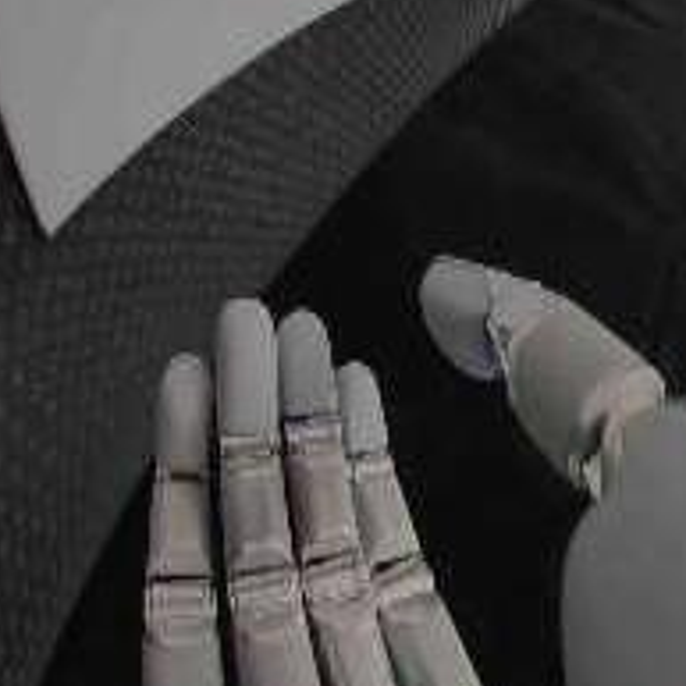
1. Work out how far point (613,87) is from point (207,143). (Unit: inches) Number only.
52.4
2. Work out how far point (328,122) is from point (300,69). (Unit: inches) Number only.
2.2
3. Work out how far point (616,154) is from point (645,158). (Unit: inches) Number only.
3.2
